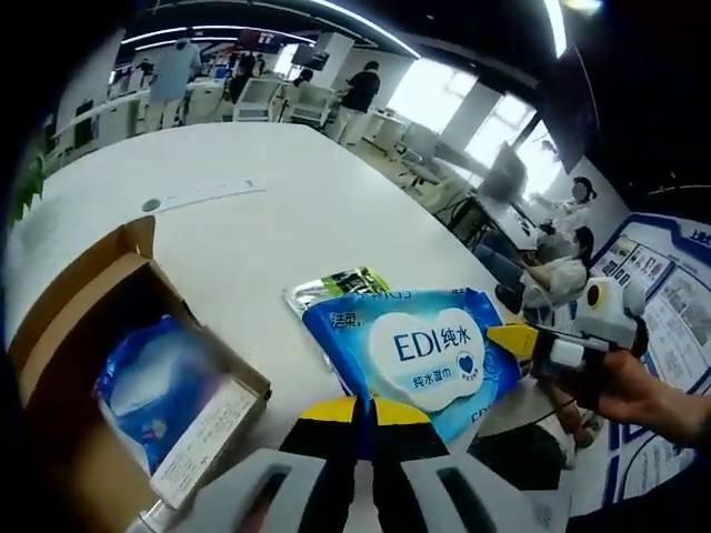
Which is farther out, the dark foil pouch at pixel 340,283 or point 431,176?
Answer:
The farther one is point 431,176.
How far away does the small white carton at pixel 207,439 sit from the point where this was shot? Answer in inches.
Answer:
Looks like 4.1in.
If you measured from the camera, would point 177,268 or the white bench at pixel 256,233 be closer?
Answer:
It looks like point 177,268 is nearer.
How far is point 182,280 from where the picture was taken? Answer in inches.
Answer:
Estimated at 9.0in.
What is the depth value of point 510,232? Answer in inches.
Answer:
About 26.5in from the camera.
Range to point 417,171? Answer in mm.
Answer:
Maybe 2314mm.
